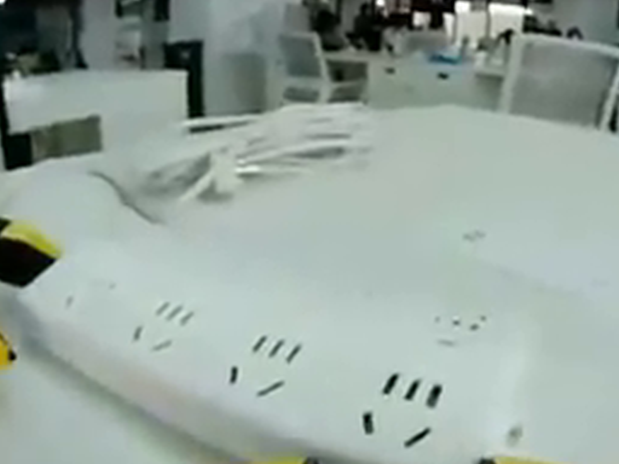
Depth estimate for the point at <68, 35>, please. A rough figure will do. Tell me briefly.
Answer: About 488 cm from the camera.
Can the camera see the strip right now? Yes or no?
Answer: yes
